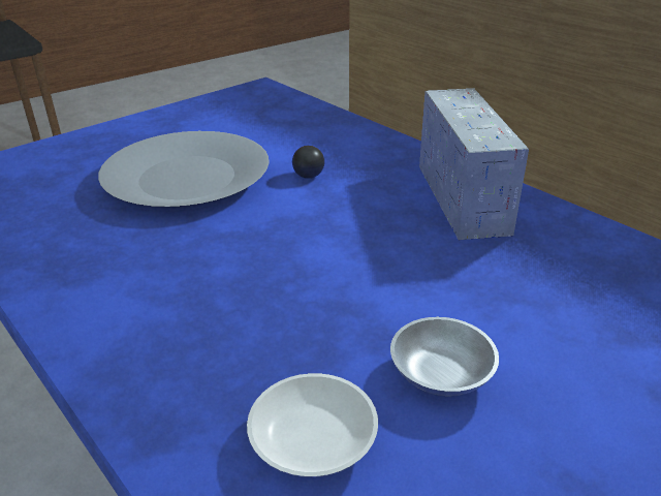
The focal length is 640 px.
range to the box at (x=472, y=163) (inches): 23.4
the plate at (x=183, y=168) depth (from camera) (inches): 30.4
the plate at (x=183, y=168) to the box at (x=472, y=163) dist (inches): 14.1
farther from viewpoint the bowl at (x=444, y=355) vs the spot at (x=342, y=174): spot at (x=342, y=174)
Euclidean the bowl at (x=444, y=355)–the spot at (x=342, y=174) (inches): 12.9
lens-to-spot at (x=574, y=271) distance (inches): 23.4
